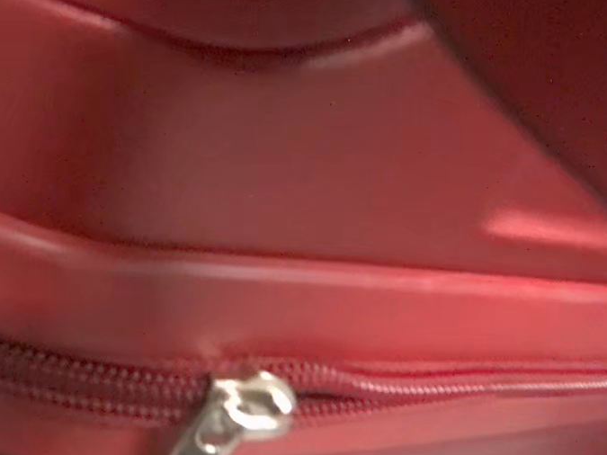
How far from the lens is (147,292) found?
0.256ft

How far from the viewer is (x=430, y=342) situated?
4.72 inches

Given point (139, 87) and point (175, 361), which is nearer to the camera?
point (139, 87)

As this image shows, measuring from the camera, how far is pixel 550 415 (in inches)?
6.55

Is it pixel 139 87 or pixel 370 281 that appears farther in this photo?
pixel 370 281

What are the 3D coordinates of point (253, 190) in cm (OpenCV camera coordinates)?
(-0.7, -0.4, 7.9)

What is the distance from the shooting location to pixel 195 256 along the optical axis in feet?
0.264

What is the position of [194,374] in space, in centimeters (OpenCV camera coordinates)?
(-1.7, 2.1, 8.9)

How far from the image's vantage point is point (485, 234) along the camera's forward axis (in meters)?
0.111

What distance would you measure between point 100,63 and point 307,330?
0.177 feet

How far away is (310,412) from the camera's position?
0.107 metres

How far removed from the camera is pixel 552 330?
0.140 metres

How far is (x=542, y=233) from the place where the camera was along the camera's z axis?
0.393 ft

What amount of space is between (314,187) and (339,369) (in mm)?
37

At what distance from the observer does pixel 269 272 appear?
0.289ft

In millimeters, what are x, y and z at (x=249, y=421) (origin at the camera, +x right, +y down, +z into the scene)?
(-9, 28, 91)

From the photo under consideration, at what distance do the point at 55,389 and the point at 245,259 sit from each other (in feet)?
0.106

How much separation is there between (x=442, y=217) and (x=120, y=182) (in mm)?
54

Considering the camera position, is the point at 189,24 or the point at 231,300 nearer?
the point at 189,24

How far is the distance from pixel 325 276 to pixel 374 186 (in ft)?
0.048

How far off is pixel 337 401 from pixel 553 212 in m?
0.047
